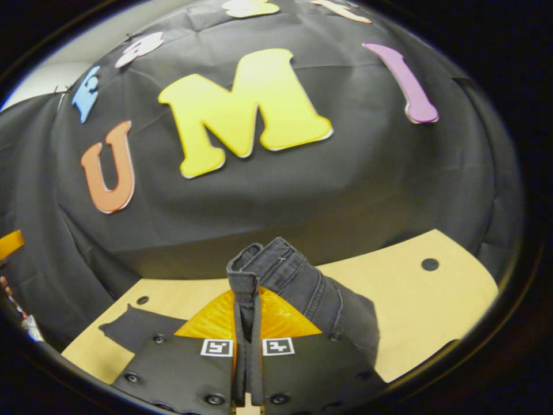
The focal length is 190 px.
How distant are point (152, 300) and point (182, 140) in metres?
0.595

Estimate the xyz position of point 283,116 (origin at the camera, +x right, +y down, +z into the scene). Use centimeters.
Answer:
(2.1, -21.4, 34.1)

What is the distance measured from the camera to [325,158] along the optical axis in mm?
371

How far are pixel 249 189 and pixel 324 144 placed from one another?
7.79 inches

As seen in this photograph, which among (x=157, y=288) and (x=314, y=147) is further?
(x=157, y=288)

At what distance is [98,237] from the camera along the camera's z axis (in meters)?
0.462

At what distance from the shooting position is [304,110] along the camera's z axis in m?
0.335

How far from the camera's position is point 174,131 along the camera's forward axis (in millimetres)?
358

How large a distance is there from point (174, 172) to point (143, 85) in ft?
1.091

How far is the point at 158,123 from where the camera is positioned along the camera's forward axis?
0.350m

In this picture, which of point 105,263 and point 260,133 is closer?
point 260,133

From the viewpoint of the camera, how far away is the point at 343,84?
12.07 inches

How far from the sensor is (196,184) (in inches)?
15.96

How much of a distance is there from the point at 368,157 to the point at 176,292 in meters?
0.708

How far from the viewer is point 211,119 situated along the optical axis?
0.346 metres

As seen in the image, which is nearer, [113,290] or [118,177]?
[118,177]

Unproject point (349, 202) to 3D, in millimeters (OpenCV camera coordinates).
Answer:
(173, -15, 411)

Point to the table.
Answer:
(423, 305)
